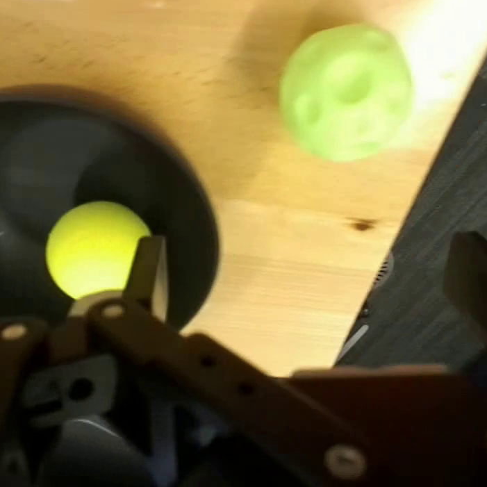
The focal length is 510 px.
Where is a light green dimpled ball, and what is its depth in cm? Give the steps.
Location: (346, 85)
Edges: (281, 108), (411, 78)
Size in pixels = √((411 − 281)² + (108 − 78)²) = 133 px
True size ≈ 6.4 cm
Depth = focal length × true size ÷ size in pixels = 510 × 6.4 ÷ 133 = 24.5 cm
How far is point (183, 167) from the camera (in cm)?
24.3
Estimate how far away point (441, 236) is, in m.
1.257
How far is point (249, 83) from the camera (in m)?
0.284
